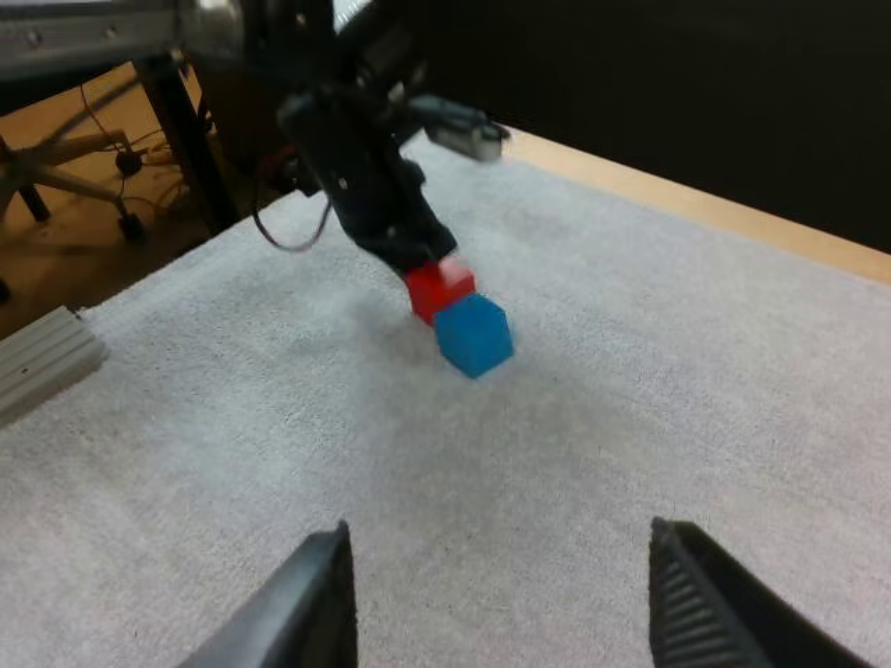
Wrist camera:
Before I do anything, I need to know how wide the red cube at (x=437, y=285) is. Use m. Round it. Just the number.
0.04
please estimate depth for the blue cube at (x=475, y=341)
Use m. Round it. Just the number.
0.59
